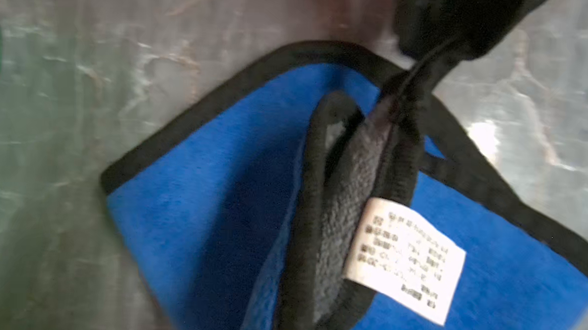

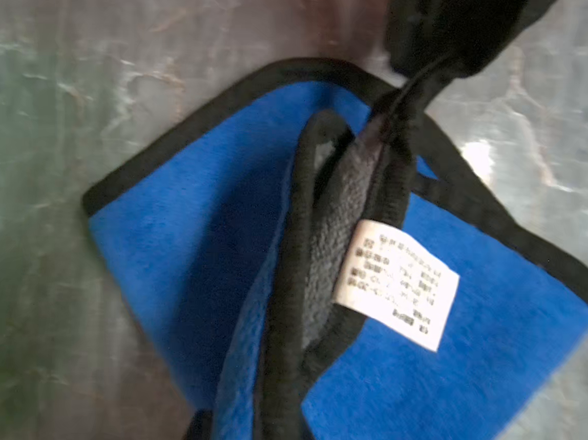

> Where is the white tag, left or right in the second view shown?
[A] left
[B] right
B
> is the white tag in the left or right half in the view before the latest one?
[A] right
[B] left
A
